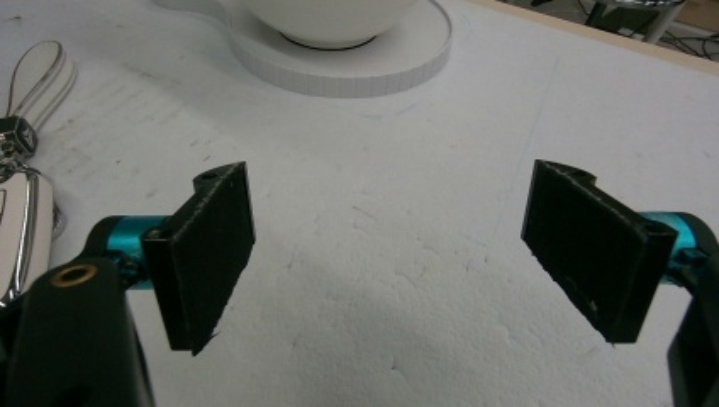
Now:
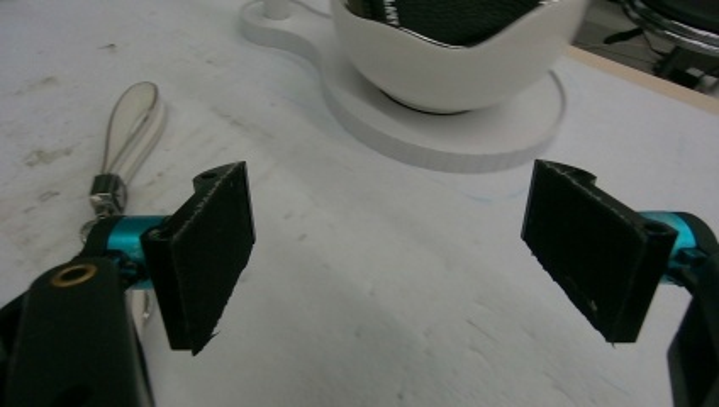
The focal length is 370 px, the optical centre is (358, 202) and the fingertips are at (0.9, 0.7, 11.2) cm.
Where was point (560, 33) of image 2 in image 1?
out of view
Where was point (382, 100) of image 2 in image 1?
[284, 44]
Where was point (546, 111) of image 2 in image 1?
[434, 36]
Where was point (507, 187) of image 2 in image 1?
[396, 104]
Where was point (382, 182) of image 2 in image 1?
[284, 111]
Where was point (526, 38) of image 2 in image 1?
out of view
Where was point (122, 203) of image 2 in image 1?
[31, 144]
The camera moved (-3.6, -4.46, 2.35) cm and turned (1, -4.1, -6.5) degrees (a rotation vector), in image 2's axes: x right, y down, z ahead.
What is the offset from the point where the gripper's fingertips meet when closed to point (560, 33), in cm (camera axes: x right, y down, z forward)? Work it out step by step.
Match in image 1: out of view, so can't triangulate
Estimated depth ≈ 17.3 cm
Right of the camera = (x - centre x) * depth / focal length = (560 - 358) * 17.3 / 370 = 9.4 cm
Down from the camera = (y - centre y) * depth / focal length = (33 - 202) * 17.3 / 370 = -7.9 cm
Offset = (right, down, depth) - fingertips = (9.4, -7.9, 17.3) - (0.9, 0.7, 11.2) = (8.5, -8.6, 6.1) cm
Between the fingers? no
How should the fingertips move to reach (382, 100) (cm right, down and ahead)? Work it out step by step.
Match in image 1: (284, 44)
Lens distortion: small
With the camera's turn undone = (284, 44) rotated by (-1, 4.1, 6.5) degrees = (329, 47)
Shift in x = 329 - 382 = -53 px
Pixels from centre = 329 - 358 = -29 px
Depth = (focal length * move right - pixels from centre * move ahead) / shift = (370 * (-3.6) - (-29) * 2.35) / (-53) = (-1332 - (-68.15)) / (-53) = -1263.85 / (-53) = 23.8 cm
Right of the camera = (x - centre x) * depth / focal length = (382 - 358) * 23.8 / 370 = 1.5 cm
Down from the camera = (y - centre y) * depth / focal length = (100 - 202) * 23.8 / 370 = -6.6 cm
Offset = (right, down, depth) - fingertips = (1.5, -6.6, 23.8) - (0.9, 0.7, 11.2) = (0.6, -7.3, 12.6) cm
Between the fingers? no
